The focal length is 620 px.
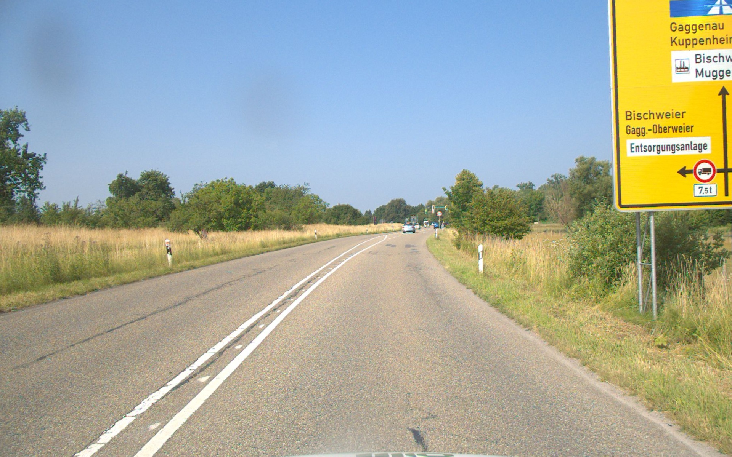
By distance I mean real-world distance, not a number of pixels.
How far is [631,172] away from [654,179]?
1.31ft

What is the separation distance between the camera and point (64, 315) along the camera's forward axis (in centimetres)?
1031

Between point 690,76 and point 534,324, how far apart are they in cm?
458

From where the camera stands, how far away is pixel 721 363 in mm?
7468

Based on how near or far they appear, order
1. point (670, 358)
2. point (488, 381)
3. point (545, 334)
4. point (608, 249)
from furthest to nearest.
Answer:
point (608, 249) → point (545, 334) → point (670, 358) → point (488, 381)

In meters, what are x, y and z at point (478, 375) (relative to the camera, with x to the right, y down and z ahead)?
(1.13, 1.54, 6.56)

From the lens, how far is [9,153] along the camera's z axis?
132 feet

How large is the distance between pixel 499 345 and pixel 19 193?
134 feet

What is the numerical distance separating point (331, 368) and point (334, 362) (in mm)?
261

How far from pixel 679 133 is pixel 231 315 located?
7.94m

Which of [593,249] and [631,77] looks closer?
[631,77]

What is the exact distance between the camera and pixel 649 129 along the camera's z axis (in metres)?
9.94

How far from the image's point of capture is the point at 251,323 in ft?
32.0

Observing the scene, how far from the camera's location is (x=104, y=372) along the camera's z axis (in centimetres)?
653

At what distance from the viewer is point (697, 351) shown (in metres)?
8.07

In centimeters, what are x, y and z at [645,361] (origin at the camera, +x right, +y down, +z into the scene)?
(309, 147, 695)

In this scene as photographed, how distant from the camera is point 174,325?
30.9ft

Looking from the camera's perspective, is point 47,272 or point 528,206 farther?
point 528,206

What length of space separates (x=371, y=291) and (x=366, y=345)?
6822 mm

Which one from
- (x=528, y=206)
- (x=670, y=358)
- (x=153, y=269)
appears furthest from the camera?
(x=528, y=206)

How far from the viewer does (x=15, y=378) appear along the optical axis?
6128mm

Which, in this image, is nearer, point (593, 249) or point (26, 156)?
point (593, 249)

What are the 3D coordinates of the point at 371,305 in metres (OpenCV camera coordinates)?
(-0.01, 1.53, 12.24)
